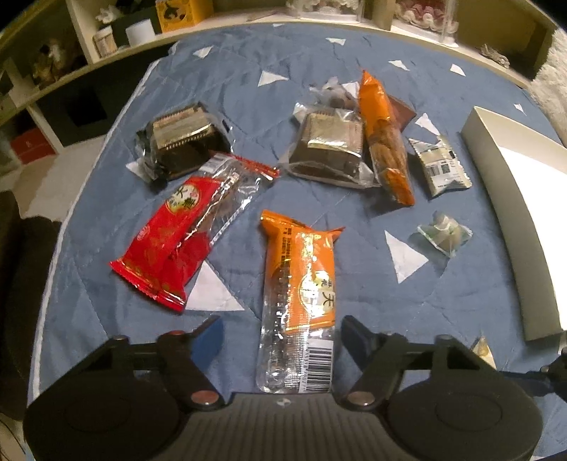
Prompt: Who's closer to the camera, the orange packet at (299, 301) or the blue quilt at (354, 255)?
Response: orange packet

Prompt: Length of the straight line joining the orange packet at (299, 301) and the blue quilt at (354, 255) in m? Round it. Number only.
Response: 0.06

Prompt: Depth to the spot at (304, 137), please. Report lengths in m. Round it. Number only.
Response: 0.20

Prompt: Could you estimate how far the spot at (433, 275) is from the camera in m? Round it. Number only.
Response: 0.19

